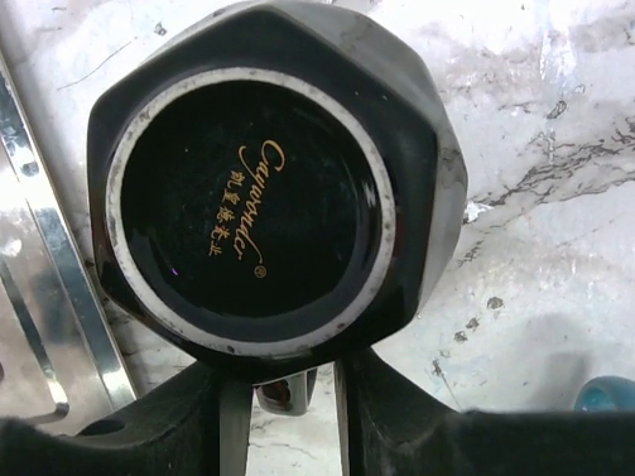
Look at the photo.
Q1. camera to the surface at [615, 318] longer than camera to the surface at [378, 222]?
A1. yes

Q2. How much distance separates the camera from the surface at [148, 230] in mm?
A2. ~94 mm

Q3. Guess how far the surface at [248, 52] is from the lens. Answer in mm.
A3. ~84 mm

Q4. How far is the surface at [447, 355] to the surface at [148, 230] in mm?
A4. ~142 mm

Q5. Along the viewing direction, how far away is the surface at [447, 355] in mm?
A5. ~198 mm

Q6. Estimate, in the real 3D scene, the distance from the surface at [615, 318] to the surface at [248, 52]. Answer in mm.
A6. ~174 mm

